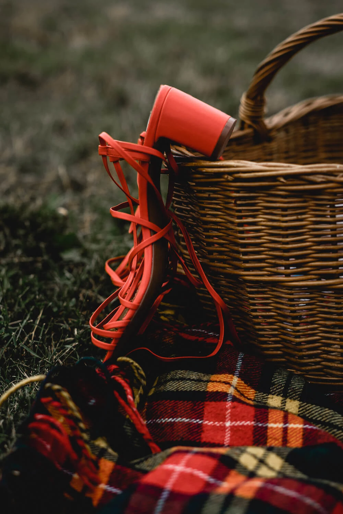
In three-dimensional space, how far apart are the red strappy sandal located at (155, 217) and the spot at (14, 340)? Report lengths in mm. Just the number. 183
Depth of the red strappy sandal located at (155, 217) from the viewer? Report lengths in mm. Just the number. 471
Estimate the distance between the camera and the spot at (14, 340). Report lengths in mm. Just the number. 508
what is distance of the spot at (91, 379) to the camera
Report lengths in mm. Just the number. 429
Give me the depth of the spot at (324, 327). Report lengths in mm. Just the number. 463
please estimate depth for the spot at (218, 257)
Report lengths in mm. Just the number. 475
